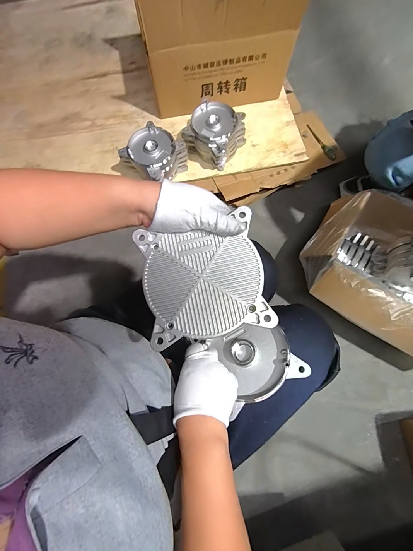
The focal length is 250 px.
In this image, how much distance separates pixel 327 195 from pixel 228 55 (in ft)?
1.736

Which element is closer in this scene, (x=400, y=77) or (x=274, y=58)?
(x=274, y=58)

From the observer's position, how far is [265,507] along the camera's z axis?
2.101 ft

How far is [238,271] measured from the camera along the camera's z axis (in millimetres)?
289

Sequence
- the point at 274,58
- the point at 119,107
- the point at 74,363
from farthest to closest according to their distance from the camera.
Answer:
the point at 119,107 → the point at 274,58 → the point at 74,363

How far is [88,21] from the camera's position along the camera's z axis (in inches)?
38.49

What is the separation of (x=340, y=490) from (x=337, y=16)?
5.632ft

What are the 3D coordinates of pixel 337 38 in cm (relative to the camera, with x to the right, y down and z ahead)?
(54.7, -99.1, 103.8)

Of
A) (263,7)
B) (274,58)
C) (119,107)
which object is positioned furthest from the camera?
(119,107)

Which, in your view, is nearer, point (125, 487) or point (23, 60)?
point (125, 487)

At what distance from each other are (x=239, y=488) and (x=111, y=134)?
1136 mm

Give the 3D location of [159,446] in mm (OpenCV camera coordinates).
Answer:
(-56, 202, 293)

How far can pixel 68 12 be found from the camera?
96.0cm

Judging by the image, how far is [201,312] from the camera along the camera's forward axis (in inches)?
11.17

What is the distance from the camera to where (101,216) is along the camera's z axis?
28.8cm

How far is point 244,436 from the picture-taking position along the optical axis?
376 mm

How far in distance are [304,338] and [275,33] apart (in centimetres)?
80.2

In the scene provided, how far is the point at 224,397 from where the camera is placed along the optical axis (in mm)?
336

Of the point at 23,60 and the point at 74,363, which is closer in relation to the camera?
the point at 74,363

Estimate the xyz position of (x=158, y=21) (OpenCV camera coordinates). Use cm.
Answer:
(-11.4, -60.7, 59.5)

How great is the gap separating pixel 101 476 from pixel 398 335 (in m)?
0.673

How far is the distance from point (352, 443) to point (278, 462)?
0.672 ft

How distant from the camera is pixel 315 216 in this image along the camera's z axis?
0.871 metres
